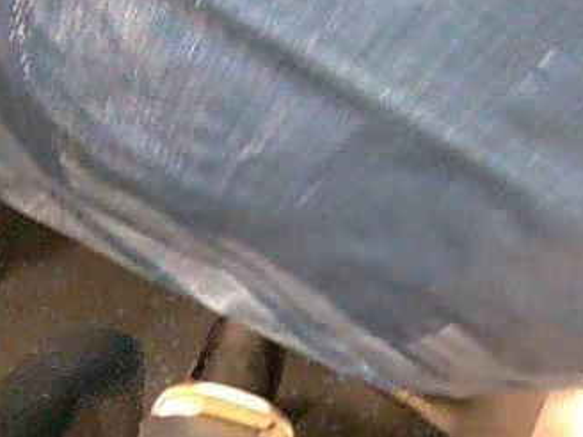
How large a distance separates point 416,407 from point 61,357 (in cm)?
54.6

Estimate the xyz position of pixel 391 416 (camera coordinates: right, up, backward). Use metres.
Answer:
(0.084, -0.166, -0.591)

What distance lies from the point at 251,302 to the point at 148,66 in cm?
15.8

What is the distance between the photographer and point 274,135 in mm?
144

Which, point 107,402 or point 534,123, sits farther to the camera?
point 534,123

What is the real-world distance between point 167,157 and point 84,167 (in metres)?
0.058

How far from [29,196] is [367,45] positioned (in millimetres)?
240

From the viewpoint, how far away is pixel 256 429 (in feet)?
0.842

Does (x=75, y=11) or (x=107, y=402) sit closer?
(x=107, y=402)

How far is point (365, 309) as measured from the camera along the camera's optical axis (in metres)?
0.206

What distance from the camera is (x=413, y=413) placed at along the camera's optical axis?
59.2 centimetres

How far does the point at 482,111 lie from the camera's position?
111mm

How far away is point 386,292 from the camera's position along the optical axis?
0.187m

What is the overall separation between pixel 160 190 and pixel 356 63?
0.096m

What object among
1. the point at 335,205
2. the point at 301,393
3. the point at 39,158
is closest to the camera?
the point at 335,205

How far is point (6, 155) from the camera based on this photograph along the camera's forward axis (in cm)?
27.4

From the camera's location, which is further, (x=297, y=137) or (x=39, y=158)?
(x=39, y=158)

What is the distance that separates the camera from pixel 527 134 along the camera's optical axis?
11.2 cm

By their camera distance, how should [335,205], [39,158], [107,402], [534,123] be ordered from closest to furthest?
[107,402] < [534,123] < [335,205] < [39,158]

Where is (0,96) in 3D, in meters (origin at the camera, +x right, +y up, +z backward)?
(-0.087, 0.036, -0.218)

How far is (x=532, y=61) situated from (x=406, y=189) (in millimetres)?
43

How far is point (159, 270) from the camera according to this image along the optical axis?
11.81 inches

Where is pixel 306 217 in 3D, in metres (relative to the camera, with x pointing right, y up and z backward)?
(0.003, 0.000, -0.167)
